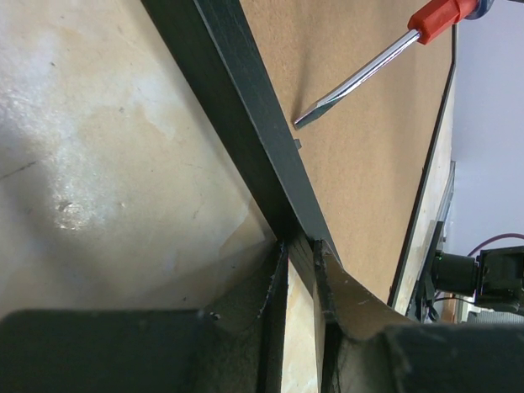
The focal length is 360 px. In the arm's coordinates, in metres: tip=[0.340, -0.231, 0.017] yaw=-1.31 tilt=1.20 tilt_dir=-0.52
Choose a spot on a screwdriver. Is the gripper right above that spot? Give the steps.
Screwdriver: at (435, 21)
Spot straight below the gripper: (298, 249)
Gap right in the image: about 0.021 m
Gap up in the image: about 0.087 m
Image right, in the arm's axes = (cos(yaw), sin(yaw)) = (cos(-1.31), sin(-1.31)) = (0.258, -0.966)
Image up, in the arm's axes = (-sin(yaw), cos(yaw)) = (0.966, 0.258)
Move = gap right * image right + gap up * image up = 0.021 * (0.258, -0.966) + 0.087 * (0.966, 0.258) = (0.089, 0.002) m
Target = tip + move = (0.340, -0.231) + (0.089, 0.002) = (0.429, -0.229) m
Length of the move = sqrt(0.089^2 + 0.002^2) = 0.089 m
Lined up (within 0.02 m)? 0.089 >= 0.02, so no
